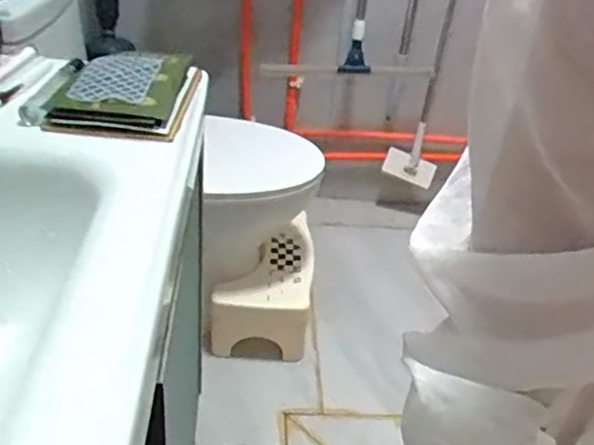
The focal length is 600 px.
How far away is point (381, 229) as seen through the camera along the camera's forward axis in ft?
6.28

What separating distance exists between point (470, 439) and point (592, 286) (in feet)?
0.28

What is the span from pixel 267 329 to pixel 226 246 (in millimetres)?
237

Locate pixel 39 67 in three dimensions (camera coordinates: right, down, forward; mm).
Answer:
(-250, -151, 584)

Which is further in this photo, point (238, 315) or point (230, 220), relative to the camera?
point (238, 315)

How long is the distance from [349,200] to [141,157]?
1450 millimetres

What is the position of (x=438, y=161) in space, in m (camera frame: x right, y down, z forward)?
(0.438, -0.190, 1.864)

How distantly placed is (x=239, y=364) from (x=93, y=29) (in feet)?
2.85

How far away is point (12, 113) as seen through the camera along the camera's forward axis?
51.2 cm

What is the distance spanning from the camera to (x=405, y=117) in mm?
1831

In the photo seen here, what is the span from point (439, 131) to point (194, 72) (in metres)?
1.33

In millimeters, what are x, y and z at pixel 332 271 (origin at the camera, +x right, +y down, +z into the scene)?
(107, 149, 1805)

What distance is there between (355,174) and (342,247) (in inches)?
9.70

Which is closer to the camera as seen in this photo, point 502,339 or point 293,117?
point 502,339

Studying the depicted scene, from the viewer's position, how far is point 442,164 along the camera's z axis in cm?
186.0

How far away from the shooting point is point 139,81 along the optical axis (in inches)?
21.92

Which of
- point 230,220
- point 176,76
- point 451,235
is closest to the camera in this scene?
point 451,235

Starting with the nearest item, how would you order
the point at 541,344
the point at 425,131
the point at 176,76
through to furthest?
the point at 541,344
the point at 176,76
the point at 425,131

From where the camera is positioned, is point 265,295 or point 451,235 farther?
point 265,295

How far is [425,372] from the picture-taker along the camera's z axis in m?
0.28

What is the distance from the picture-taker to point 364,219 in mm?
1919

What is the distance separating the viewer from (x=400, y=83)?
5.770 feet

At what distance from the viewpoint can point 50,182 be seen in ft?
1.61
